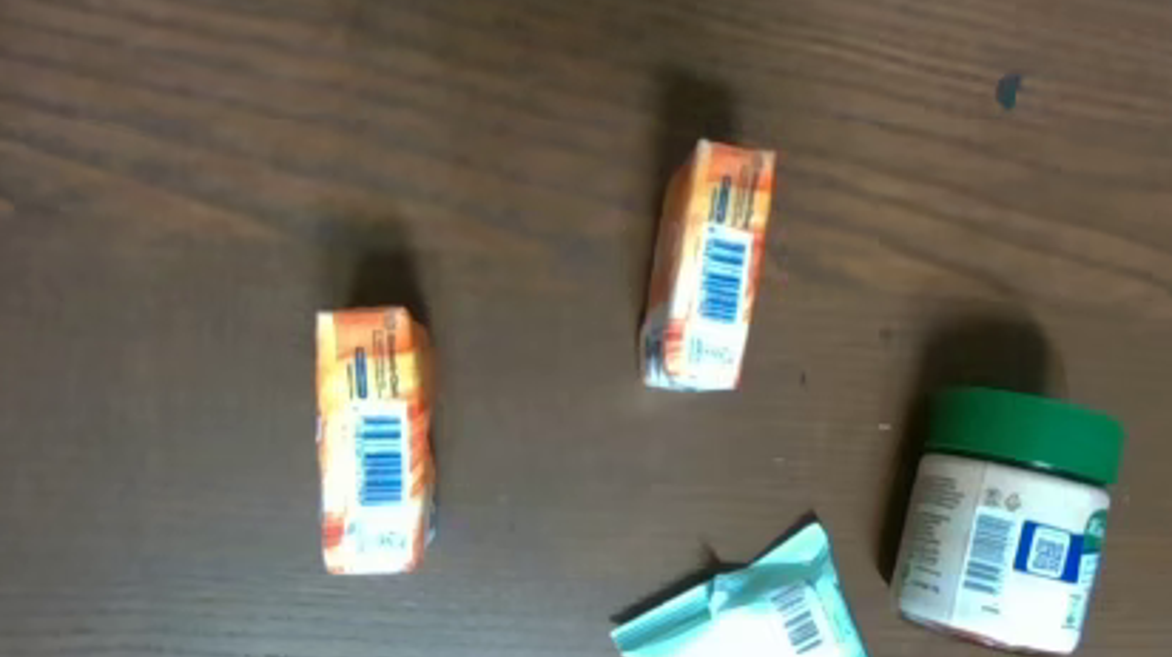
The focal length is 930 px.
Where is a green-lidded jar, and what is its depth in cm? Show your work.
Location: (1022, 450)
Edges: (980, 640), (1034, 396)
Apparent size = sqrt((1034 - 980)**2 + (640 - 396)**2) = 250 px
Real size ~ 8.2 cm
Depth = focal length * real size / apparent size = 930 * 8.2 / 250 = 30.5 cm
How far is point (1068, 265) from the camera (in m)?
0.376
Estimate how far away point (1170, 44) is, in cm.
38.5
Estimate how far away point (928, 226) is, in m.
0.358
